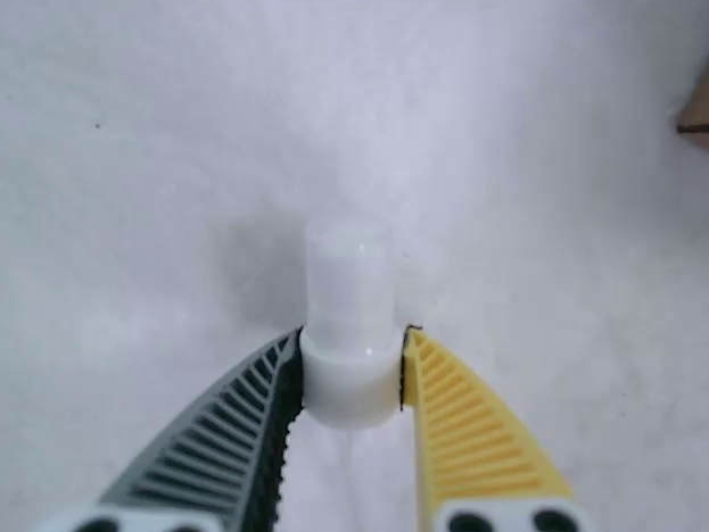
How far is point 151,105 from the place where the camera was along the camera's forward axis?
119mm

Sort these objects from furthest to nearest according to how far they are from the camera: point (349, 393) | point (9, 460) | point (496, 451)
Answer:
point (9, 460), point (349, 393), point (496, 451)

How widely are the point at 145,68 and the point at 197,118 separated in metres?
0.015

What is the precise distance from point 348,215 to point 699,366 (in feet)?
0.344

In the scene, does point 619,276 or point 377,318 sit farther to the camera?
point 619,276

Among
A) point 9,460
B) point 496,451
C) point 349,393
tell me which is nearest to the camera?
point 496,451

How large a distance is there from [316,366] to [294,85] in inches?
2.55

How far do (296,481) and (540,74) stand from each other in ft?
0.397

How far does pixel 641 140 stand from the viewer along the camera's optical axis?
0.128 metres

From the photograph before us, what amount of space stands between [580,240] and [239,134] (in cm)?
8.9

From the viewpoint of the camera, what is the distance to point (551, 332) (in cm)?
13.6

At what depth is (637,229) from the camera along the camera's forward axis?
0.132 m

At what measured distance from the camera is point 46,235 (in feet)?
0.402

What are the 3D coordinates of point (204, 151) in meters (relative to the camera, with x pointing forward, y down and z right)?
(0.121, -0.027, -0.035)

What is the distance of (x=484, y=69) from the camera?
12.2cm

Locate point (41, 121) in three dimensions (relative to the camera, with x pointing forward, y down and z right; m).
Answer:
(0.118, -0.033, -0.071)

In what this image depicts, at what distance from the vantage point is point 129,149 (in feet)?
0.394

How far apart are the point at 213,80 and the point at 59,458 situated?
0.339 ft

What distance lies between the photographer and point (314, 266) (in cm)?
10.9

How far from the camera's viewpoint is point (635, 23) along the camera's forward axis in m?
0.123

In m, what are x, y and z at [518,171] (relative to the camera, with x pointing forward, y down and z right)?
(0.127, -0.023, 0.041)

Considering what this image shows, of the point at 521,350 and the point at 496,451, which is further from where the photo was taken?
the point at 521,350
